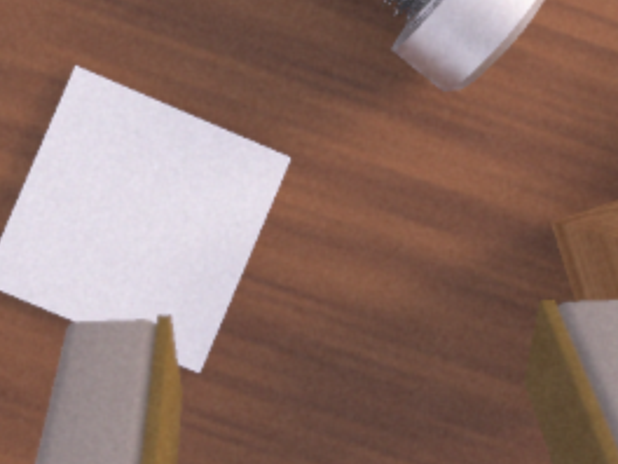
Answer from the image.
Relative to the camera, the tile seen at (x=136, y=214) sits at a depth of 18.2cm.
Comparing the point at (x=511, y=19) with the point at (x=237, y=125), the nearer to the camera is the point at (x=511, y=19).
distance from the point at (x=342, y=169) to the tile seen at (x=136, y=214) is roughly 4.6cm
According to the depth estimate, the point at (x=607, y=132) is 19.4cm from the camera.
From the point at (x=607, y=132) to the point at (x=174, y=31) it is 9.8cm.
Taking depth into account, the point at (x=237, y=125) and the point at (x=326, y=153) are 2.0cm apart.
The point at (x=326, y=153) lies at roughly 18.7cm from the camera.
